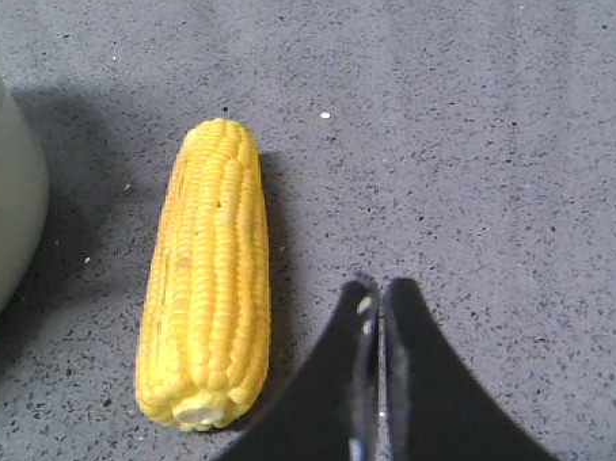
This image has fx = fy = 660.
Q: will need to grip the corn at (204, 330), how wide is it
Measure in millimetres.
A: 48mm.
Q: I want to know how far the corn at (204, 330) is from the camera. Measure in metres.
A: 0.248m.
